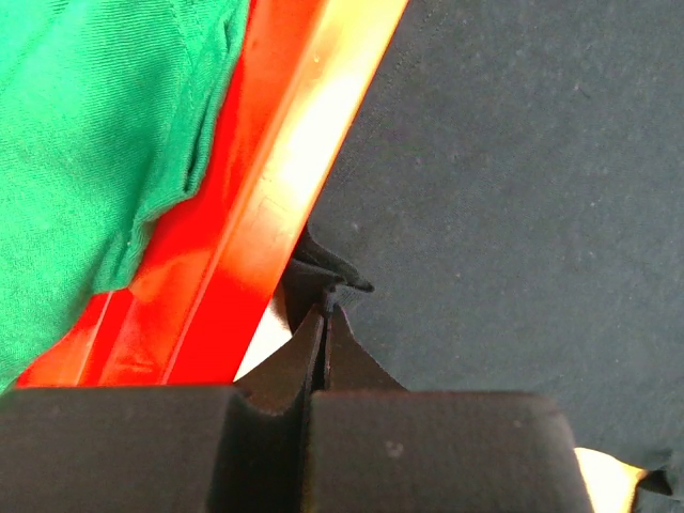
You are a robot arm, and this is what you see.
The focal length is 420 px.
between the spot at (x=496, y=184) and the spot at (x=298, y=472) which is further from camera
The spot at (x=496, y=184) is more distant.

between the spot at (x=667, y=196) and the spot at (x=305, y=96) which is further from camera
The spot at (x=667, y=196) is more distant.

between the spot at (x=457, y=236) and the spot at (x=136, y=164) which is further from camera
The spot at (x=457, y=236) is more distant.

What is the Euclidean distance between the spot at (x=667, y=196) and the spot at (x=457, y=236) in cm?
My estimate is 13.8 centimeters.

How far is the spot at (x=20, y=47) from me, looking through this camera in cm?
It's 10.2 centimeters away.

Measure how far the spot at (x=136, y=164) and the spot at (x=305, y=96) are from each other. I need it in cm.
approx 7.1 centimeters

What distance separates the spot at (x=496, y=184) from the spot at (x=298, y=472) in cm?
Estimated: 16.3 centimeters.

